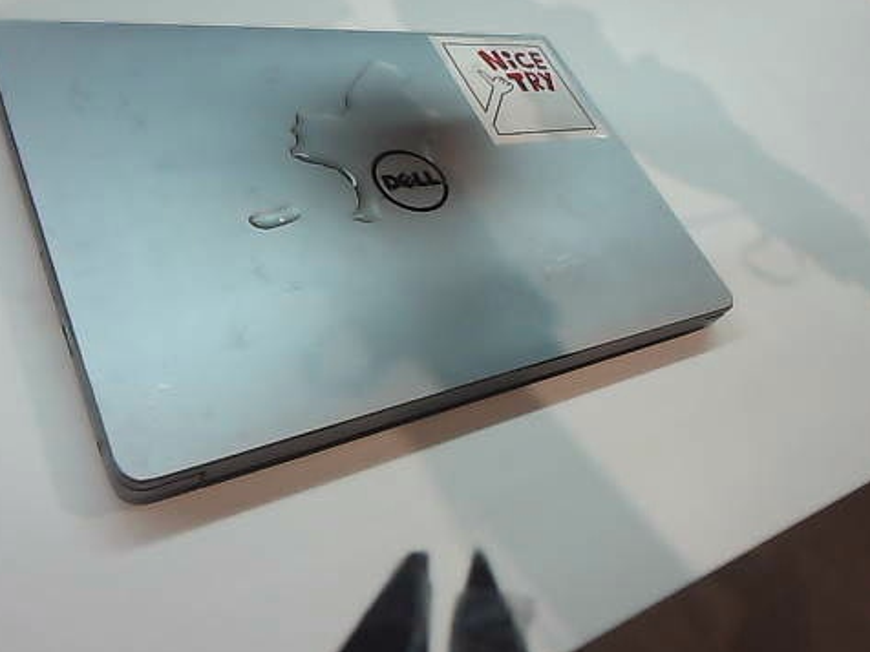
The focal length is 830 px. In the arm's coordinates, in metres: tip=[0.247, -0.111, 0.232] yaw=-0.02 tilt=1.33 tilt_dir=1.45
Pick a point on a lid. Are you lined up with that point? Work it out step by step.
Lid: pixel (295, 234)
Going straight down, the gripper lands: below the image
Error right in the image ≈ -0.030 m
Error up in the image ≈ 0.224 m
Image right, in the arm's axes = (cos(yaw), sin(yaw)) = (cos(-0.02), sin(-0.02)) = (1.000, -0.020)
Image up, in the arm's axes = (-sin(yaw), cos(yaw)) = (0.020, 1.000)
Move = error right · image right + error up · image up = -0.030 · (1.000, -0.020) + 0.224 · (0.020, 1.000) = (-0.026, 0.225) m
New position = tip + move = (0.247, -0.111) + (-0.026, 0.225) = (0.221, 0.114) m
Length of the move = √((-0.026)² + 0.225²) = 0.226 m
Lined up (within 0.02 m)? 0.226 ≥ 0.02, so no
